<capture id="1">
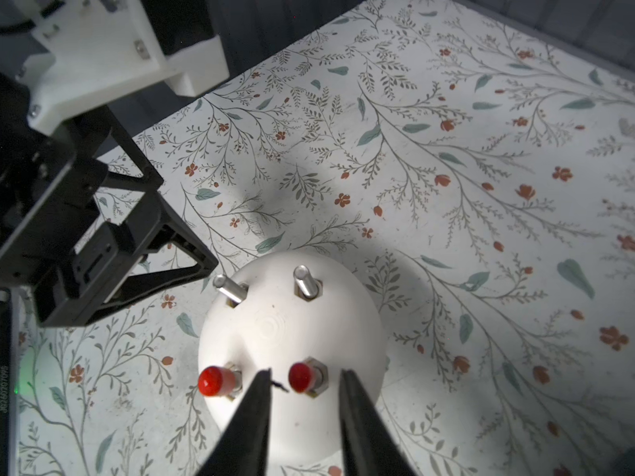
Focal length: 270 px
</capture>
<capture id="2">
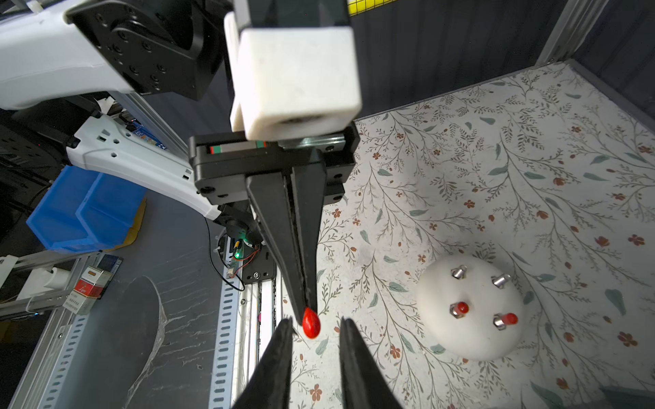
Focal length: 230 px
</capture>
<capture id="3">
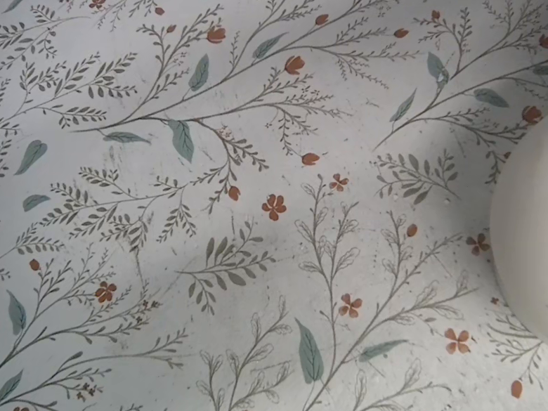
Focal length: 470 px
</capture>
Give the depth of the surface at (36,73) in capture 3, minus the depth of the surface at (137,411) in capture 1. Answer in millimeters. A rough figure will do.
192
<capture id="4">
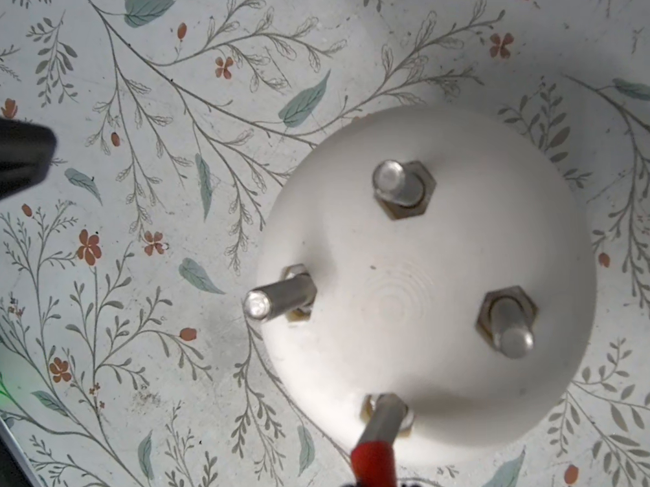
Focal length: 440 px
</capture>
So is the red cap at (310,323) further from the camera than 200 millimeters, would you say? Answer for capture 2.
Nope
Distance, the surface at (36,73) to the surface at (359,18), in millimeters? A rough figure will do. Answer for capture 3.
284
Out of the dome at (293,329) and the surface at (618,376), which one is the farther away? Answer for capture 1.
surface at (618,376)
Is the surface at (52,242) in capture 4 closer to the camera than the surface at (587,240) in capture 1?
Nope
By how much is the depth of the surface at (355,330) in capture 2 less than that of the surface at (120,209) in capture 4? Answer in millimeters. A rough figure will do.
194
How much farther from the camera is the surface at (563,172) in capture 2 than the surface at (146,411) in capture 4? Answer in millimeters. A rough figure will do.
134
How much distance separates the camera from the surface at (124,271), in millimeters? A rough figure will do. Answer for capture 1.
110
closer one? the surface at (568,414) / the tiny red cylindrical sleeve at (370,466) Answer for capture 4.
tiny red cylindrical sleeve at (370,466)
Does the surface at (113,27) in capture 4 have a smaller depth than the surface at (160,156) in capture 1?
Yep
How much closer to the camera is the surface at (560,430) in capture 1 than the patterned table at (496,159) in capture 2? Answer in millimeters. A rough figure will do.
265
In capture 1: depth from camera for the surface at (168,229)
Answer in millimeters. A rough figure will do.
120
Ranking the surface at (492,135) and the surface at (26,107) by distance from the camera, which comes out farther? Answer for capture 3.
surface at (26,107)
